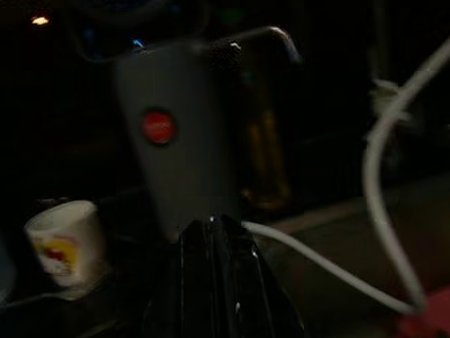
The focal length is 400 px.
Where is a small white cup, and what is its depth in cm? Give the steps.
Pixel: (66, 235)
Edges: (41, 262), (102, 233)
Size in pixels = sqrt((102 - 41)^2 + (262 - 233)^2) = 68 px
Physical size: about 7.8 cm
Distance = focal length * physical size / size in pixels = 400 * 7.8 / 68 = 45.9 cm
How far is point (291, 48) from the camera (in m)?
0.374
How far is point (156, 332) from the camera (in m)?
0.070
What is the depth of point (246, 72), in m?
0.487
